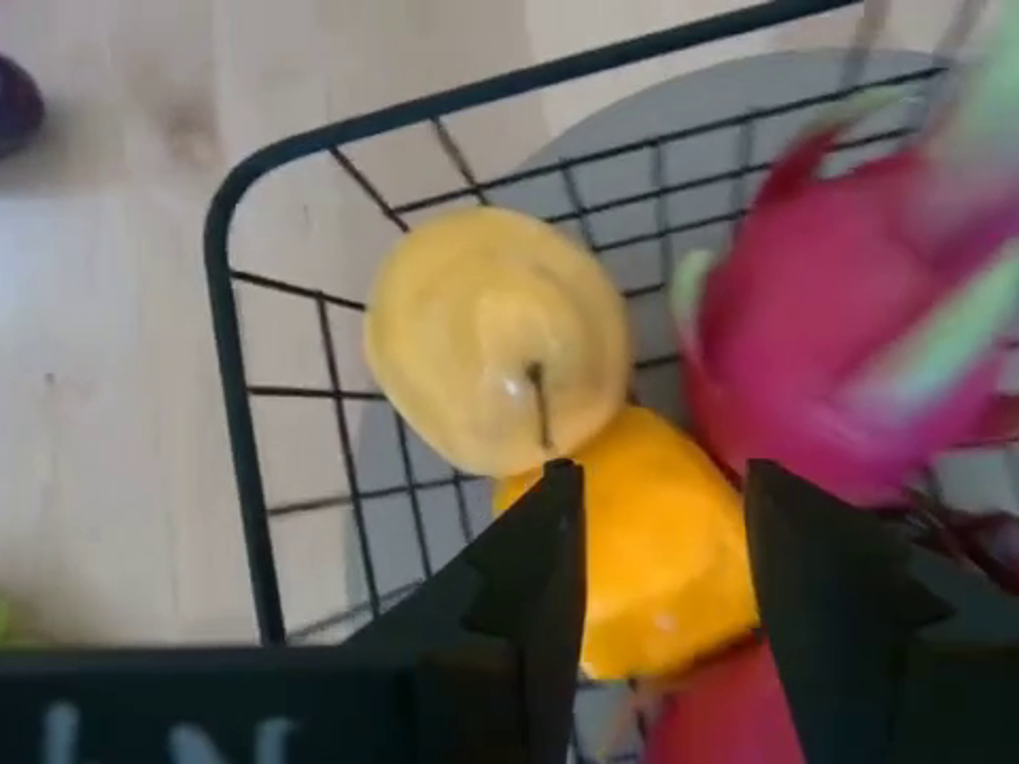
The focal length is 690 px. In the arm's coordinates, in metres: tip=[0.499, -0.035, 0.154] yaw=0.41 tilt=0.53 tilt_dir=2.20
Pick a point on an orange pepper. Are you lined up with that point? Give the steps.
Orange pepper: pixel (646, 554)
Where the gripper would land: (661, 493)
Error right in the picture ≈ -0.004 m
Error up in the picture ≈ -0.017 m
Picture right, in the arm's axes = (cos(yaw), sin(yaw)) = (cos(0.41), sin(0.41)) = (0.917, 0.399)
Picture up, in the arm's axes = (-sin(yaw), cos(yaw)) = (-0.399, 0.917)
Move = error right × picture right + error up × picture up = -0.004 × (0.917, 0.399) + (-0.017) × (-0.399, 0.917) = (0.003, -0.017) m
Target = tip + move = (0.499, -0.035) + (0.003, -0.017) = (0.502, -0.052) m
Length of the move = √(0.003² + (-0.017)²) = 0.017 m
Lined up (within 0.02 m)? 0.017 < 0.02, so yes
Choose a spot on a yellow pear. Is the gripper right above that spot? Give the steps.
Yellow pear: pixel (497, 351)
Where the gripper would land: (661, 493)
Error right in the picture ≈ -0.040 m
Error up in the picture ≈ 0.035 m
Picture right, in the arm's axes = (cos(yaw), sin(yaw)) = (cos(0.41), sin(0.41)) = (0.917, 0.399)
Picture up, in the arm's axes = (-sin(yaw), cos(yaw)) = (-0.399, 0.917)
Move = error right × picture right + error up × picture up = -0.040 × (0.917, 0.399) + 0.035 × (-0.399, 0.917) = (-0.051, 0.016) m
Target = tip + move = (0.499, -0.035) + (-0.051, 0.016) = (0.448, -0.019) m
Length of the move = √((-0.051)² + 0.016²) = 0.053 m
Lined up (within 0.02 m)? 0.053 ≥ 0.02, so no
